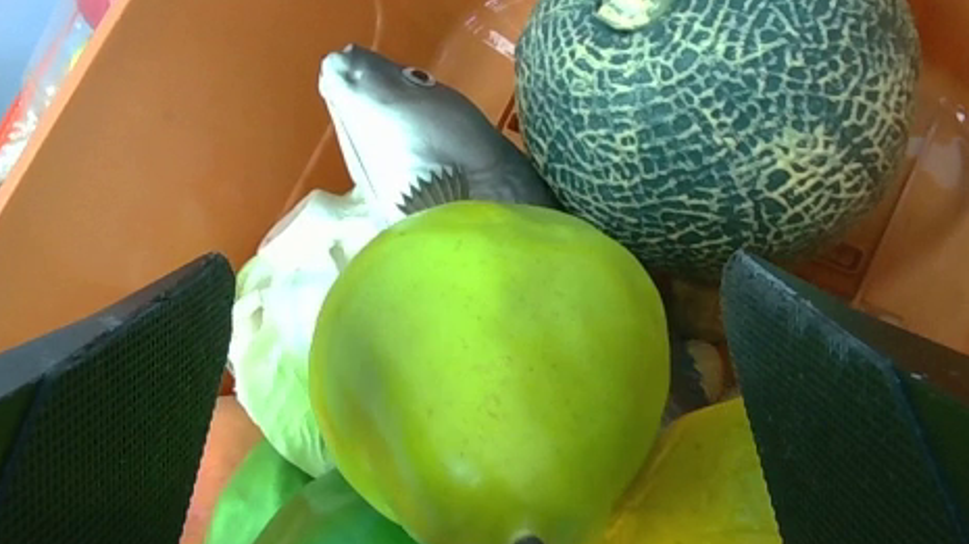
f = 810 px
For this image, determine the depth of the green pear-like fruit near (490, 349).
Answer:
13.4 centimeters
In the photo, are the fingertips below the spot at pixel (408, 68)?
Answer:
yes
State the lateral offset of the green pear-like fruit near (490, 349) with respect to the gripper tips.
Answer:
right by 0.2 centimeters
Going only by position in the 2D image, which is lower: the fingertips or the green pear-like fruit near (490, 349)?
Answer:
the green pear-like fruit near (490, 349)
